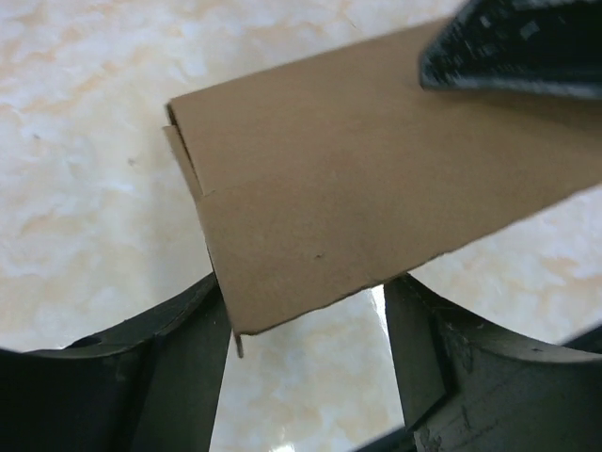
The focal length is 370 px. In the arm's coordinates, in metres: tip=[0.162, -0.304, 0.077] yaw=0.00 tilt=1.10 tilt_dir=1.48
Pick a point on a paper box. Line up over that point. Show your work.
Paper box: at (335, 174)
Spot straight below the gripper: (308, 273)
Offset right in the picture ~ 0.003 m
Offset up in the picture ~ 0.028 m
Picture right, in the arm's axes = (cos(yaw), sin(yaw)) = (cos(0.00), sin(0.00)) = (1.000, 0.000)
Picture up, in the arm's axes = (-sin(yaw), cos(yaw)) = (0.000, 1.000)
Move = offset right * picture right + offset up * picture up = 0.003 * (1.000, 0.000) + 0.028 * (0.000, 1.000) = (0.003, 0.028) m
Target = tip + move = (0.162, -0.304) + (0.003, 0.028) = (0.165, -0.276) m
Distance to move = sqrt(0.003**2 + 0.028**2) = 0.028 m
Lined up before the move (within 0.02 m)? 0.028 >= 0.02, so no
